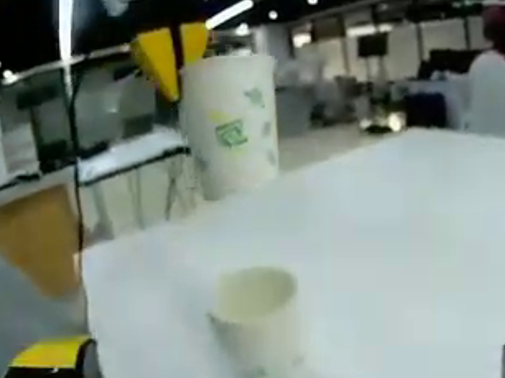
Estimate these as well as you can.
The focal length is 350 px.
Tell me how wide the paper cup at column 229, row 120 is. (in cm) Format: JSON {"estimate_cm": 5.9}
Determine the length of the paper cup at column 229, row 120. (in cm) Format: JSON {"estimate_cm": 8.5}
